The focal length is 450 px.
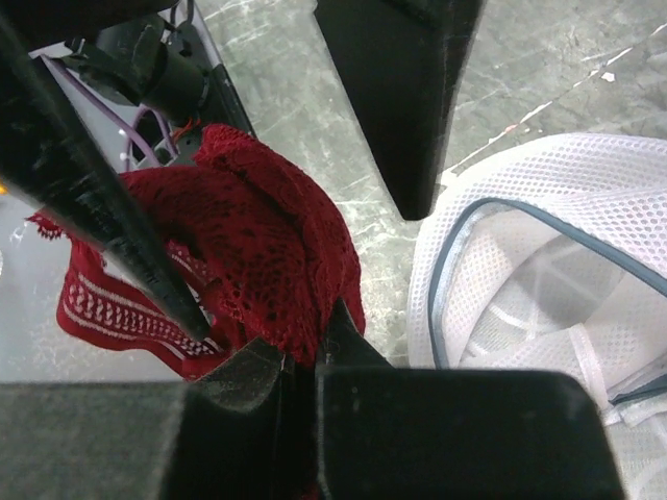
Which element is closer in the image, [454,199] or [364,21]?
[364,21]

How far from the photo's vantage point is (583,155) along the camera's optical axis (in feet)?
0.853

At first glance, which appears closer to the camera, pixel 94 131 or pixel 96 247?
pixel 96 247

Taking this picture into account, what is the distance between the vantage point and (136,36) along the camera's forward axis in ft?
1.238

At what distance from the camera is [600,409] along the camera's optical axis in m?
0.251

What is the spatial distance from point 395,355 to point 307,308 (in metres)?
0.252

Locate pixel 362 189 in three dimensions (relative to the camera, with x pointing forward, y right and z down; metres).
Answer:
(0.378, 0.024, -0.051)

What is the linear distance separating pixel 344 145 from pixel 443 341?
0.658 ft

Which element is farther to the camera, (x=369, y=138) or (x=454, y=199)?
(x=454, y=199)

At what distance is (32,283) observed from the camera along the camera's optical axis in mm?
576

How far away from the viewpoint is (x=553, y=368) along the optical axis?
0.834 ft

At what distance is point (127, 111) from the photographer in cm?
54.3

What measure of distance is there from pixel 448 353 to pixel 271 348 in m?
0.197

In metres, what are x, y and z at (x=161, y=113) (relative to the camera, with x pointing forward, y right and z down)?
(0.465, -0.178, -0.141)

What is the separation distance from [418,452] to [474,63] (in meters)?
0.373

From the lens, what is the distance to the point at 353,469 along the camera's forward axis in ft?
0.097

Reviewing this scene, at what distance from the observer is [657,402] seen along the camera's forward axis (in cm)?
25.0

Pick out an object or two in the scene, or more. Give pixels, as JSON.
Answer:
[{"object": "white mesh laundry bag", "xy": [575, 208]}]
